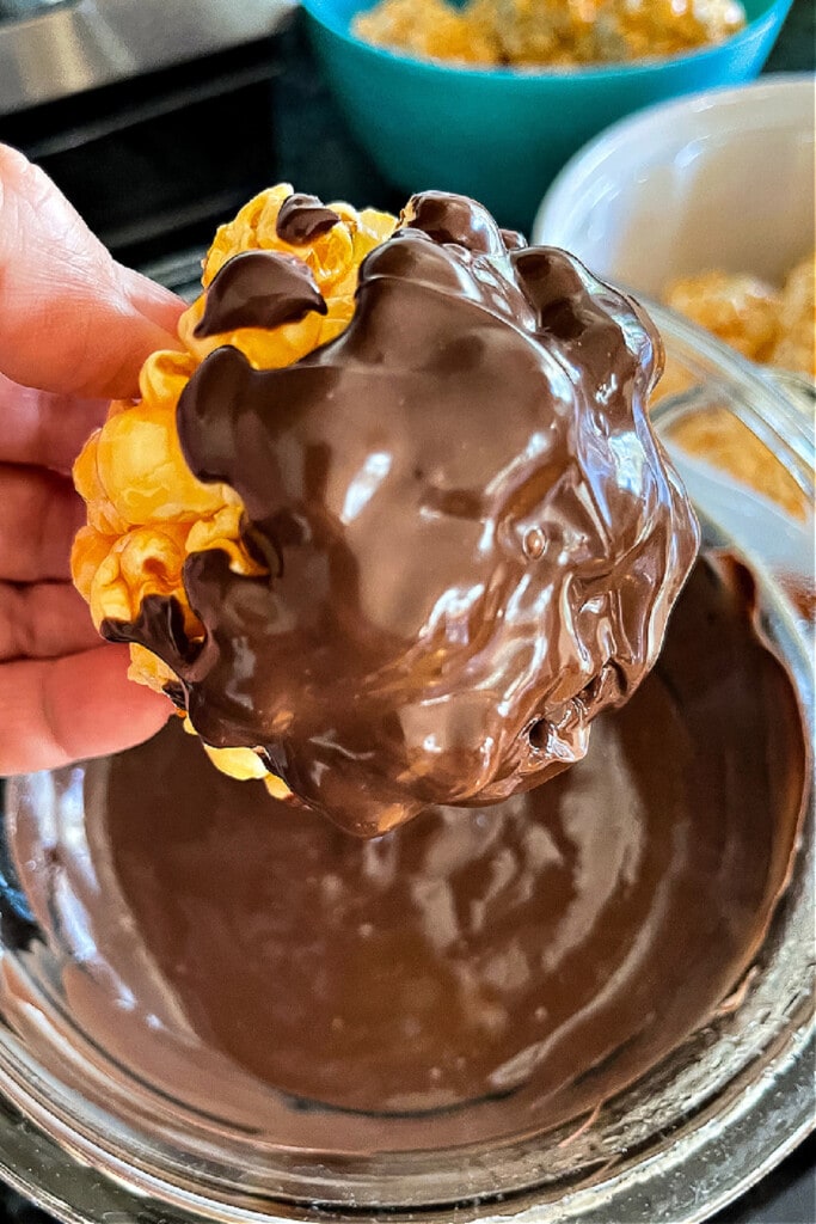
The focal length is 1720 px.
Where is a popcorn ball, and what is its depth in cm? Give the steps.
Position in the image: (387, 506)
Endpoints: (362, 833), (416, 197)
Span in pixels = sqrt((416 - 362)**2 + (833 - 197)**2) = 638 px
True span ~ 7.5 cm
Distance = focal length * true span / span in pixels = 1720 * 7.5 / 638 = 20.2 cm
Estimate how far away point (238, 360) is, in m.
0.199
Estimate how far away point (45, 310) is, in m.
0.237
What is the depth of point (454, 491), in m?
0.195
